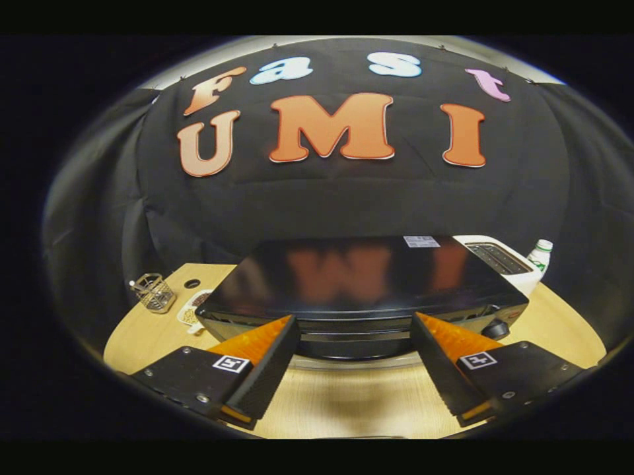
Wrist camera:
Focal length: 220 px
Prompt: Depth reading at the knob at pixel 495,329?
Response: Approx. 170 millimeters.

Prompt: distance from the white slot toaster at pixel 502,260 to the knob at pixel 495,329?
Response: Approx. 291 millimeters.

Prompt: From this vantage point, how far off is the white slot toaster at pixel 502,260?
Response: Approx. 358 millimeters.

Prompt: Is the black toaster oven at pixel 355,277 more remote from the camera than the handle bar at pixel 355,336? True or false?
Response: True.

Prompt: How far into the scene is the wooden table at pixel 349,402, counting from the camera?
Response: Approx. 227 millimeters.

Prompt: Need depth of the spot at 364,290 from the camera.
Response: Approx. 232 millimeters.

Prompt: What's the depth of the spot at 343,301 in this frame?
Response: Approx. 216 millimeters.

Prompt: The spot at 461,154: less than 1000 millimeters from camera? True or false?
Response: True.

